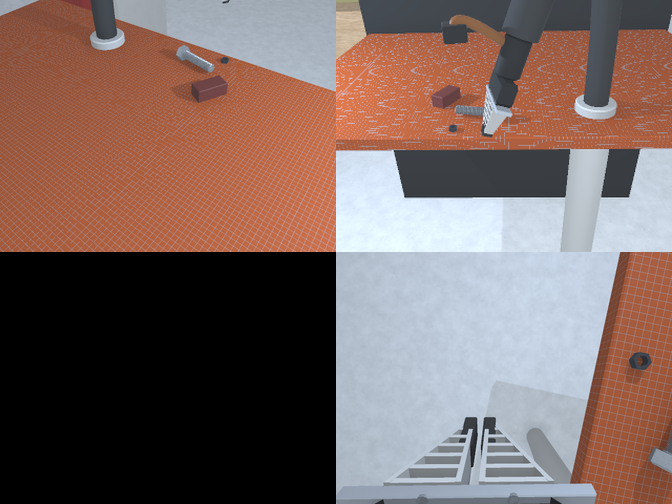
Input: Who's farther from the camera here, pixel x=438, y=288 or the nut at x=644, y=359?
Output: pixel x=438, y=288
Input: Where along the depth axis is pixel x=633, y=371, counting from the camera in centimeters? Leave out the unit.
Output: 22.2
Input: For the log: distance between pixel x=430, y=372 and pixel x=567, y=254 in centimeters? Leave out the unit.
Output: 92.1
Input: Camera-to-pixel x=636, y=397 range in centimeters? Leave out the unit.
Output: 22.2
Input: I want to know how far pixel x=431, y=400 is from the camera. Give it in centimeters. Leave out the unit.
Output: 109.8
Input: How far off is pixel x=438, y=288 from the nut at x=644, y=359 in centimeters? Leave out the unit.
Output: 108.9
